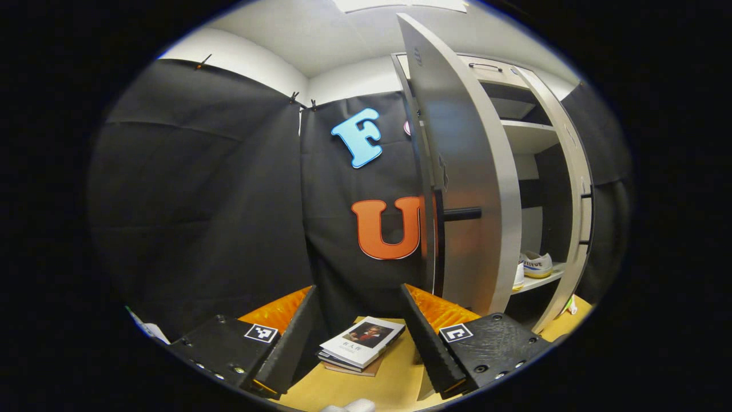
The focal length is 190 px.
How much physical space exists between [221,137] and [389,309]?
3.931 feet

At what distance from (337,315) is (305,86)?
2.188 meters

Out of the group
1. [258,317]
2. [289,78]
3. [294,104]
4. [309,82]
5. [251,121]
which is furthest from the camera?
[309,82]

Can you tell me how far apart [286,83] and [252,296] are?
179.9 centimetres

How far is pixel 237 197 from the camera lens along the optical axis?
0.589 m

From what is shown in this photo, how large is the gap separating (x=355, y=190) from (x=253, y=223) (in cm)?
50.3

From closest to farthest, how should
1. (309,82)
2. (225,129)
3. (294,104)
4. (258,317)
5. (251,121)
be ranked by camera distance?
1. (258,317)
2. (225,129)
3. (251,121)
4. (294,104)
5. (309,82)

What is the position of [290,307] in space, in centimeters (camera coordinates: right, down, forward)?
(-5.1, 7.8, 9.9)

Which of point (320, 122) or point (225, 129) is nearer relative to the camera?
point (225, 129)

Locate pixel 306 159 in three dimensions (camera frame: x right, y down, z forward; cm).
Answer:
(-31.1, -28.6, 90.7)

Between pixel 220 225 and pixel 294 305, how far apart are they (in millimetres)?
640

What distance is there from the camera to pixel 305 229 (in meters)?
0.892

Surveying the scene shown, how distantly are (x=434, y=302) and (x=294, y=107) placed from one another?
1.140 metres

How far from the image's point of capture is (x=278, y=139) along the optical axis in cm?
76.2

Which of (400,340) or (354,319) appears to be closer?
(400,340)

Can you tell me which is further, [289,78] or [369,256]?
[289,78]

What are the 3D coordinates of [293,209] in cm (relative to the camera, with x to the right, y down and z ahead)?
(-33.7, 1.0, 80.7)

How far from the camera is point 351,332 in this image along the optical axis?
50.2cm

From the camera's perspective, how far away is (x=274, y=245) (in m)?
0.699

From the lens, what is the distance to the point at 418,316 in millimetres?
89

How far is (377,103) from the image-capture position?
2.881ft

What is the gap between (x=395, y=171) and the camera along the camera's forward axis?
86.4 cm

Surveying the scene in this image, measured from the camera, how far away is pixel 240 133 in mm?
585
